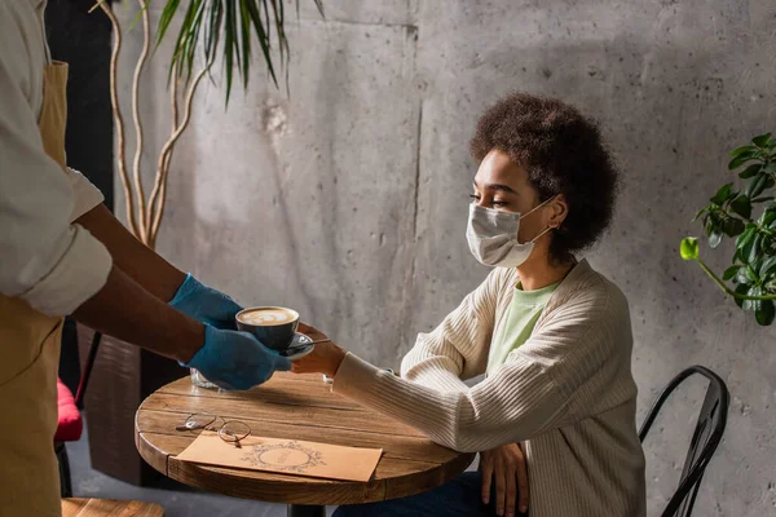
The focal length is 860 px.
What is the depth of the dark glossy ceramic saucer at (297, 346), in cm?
175.3
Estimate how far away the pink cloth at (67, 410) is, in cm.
241.0
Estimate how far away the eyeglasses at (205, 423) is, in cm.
178.2
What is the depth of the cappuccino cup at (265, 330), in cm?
171.3
